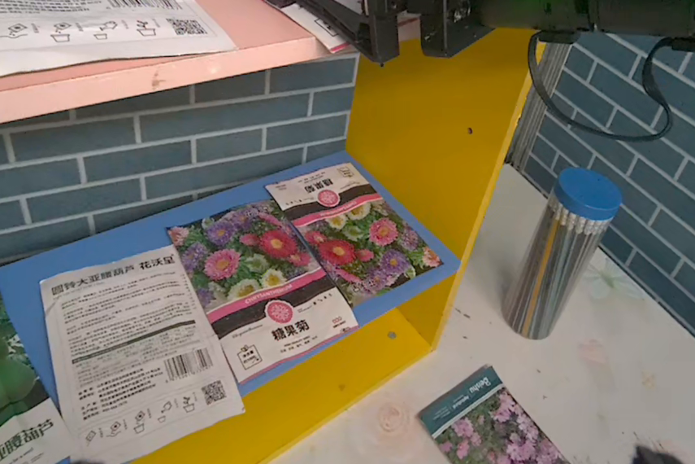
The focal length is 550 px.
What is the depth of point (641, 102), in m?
0.784
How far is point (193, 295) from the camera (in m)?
0.459
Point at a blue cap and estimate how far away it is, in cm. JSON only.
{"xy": [583, 190], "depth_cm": 57.9}
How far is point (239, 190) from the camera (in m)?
0.568
